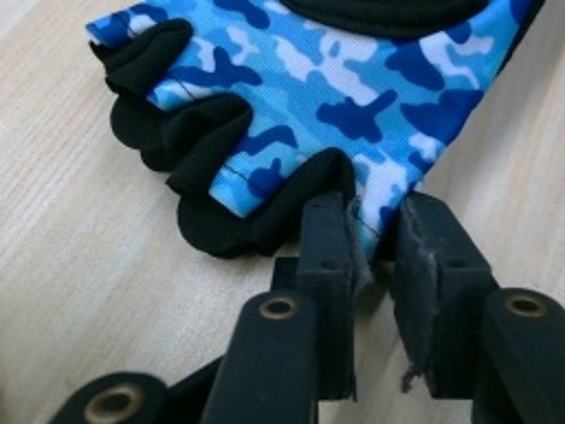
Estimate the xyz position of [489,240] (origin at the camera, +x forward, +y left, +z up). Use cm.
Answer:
(11.1, -5.0, -0.7)

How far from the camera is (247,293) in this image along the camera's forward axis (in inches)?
4.54

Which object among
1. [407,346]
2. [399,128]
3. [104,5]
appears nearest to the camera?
[407,346]

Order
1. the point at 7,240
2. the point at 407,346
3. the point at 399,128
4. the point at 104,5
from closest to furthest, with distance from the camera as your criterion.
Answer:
the point at 407,346 → the point at 399,128 → the point at 7,240 → the point at 104,5

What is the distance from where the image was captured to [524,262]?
10.8 centimetres

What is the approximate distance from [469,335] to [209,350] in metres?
0.062

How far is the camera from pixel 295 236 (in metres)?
0.101

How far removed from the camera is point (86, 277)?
12.2 cm

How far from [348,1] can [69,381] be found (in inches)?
4.42

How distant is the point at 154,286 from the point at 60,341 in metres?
0.024

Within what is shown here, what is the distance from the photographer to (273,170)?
9.7 centimetres

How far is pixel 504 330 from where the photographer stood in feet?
0.195

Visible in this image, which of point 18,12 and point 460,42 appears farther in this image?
point 18,12

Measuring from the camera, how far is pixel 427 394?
3.98 inches

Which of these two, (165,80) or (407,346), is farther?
(165,80)

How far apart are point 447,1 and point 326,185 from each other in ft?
0.201

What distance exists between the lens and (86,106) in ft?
0.467

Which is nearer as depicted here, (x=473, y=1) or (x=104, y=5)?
(x=473, y=1)

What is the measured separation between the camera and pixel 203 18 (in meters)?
0.118

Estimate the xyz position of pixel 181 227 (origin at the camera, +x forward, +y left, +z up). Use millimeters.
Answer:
(119, 24, -4)

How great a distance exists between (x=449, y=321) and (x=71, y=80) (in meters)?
0.128

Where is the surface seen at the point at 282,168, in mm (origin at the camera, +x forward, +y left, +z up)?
(97, 0, 9)

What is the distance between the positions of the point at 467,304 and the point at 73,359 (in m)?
0.090
